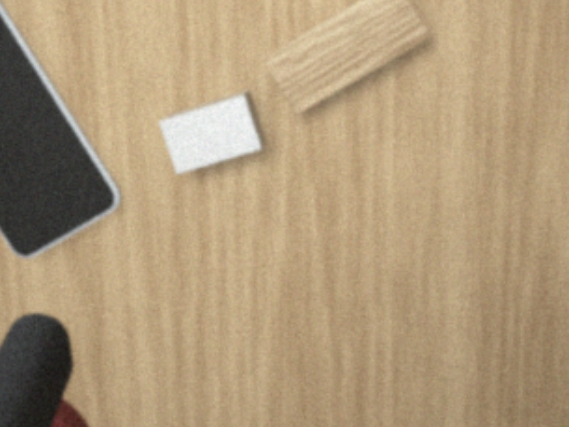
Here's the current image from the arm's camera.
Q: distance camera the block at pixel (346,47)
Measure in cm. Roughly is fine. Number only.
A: 38
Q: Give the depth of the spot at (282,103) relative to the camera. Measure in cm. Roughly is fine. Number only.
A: 41
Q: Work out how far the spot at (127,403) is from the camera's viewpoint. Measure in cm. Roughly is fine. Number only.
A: 47
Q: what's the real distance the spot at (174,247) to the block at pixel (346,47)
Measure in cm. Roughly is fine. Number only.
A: 15
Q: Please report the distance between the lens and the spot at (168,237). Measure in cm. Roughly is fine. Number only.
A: 44
